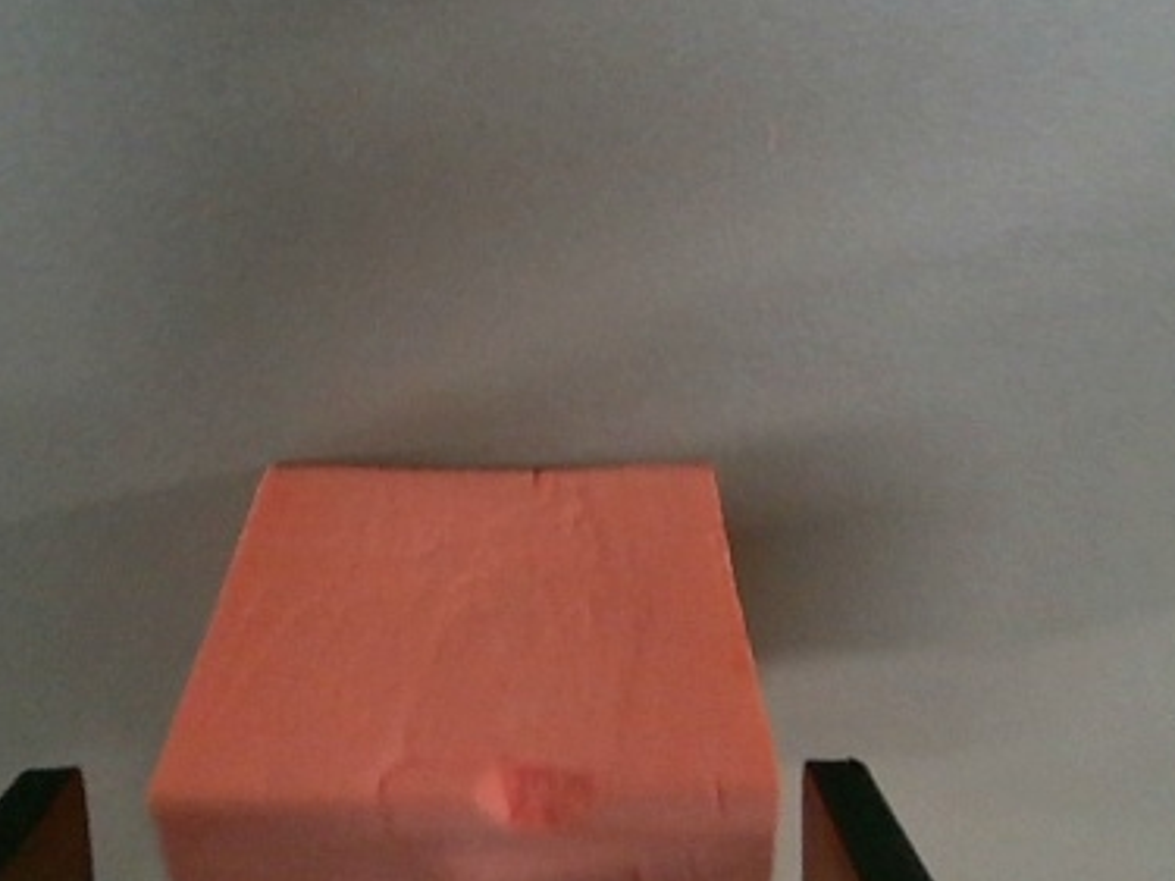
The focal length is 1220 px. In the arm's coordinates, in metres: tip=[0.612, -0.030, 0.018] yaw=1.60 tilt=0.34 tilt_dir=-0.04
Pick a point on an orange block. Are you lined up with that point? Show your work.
Orange block: at (468, 775)
Going straight down, the gripper lands at: (448, 785)
Error right in the image ≈ 0.006 m
Error up in the image ≈ 0.035 m
Image right, in the arm's axes = (cos(yaw), sin(yaw)) = (cos(1.60), sin(1.60)) = (-0.029, 1.000)
Image up, in the arm's axes = (-sin(yaw), cos(yaw)) = (-1.000, -0.029)
Move = error right * image right + error up * image up = 0.006 * (-0.029, 1.000) + 0.035 * (-1.000, -0.029) = (-0.035, 0.005) m
Target = tip + move = (0.612, -0.030) + (-0.035, 0.005) = (0.577, -0.025) m
Distance to move = sqrt((-0.035)^2 + 0.005^2) = 0.035 m
Lined up (within 0.02 m)? 0.035 >= 0.02, so no
